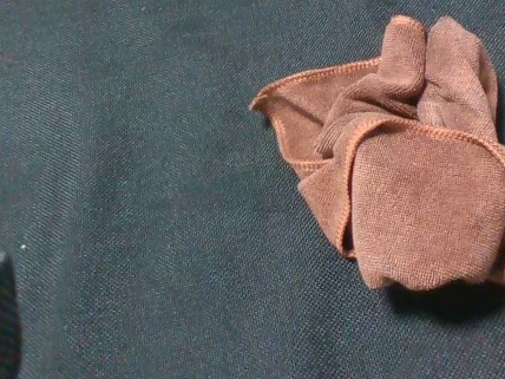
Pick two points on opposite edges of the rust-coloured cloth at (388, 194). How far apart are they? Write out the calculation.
True size: about 10.2 cm
Opposite edges: (326, 237), (496, 121)
Apparent size = sqrt((496 - 326)^2 + (237 - 121)^2) = 206 px
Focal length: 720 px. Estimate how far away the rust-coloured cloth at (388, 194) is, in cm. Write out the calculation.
Distance from the camera = focal length * true size / apparent size = 720 * 10.2 / 206 = 35.7 cm
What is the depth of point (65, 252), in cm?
40.2
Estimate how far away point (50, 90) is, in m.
0.467
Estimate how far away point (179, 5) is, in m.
0.487
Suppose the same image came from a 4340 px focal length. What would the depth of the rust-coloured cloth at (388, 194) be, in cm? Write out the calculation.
Distance from the camera = focal length * true size / apparent size = 4340 * 10.2 / 206 = 214.9 cm
